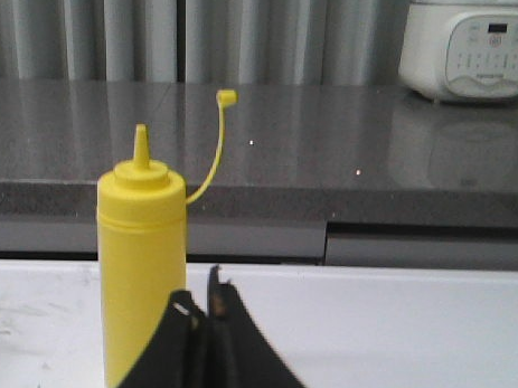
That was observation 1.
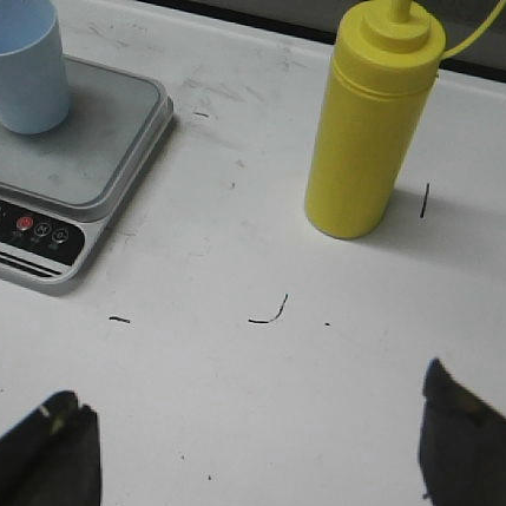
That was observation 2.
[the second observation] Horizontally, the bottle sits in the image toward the right.
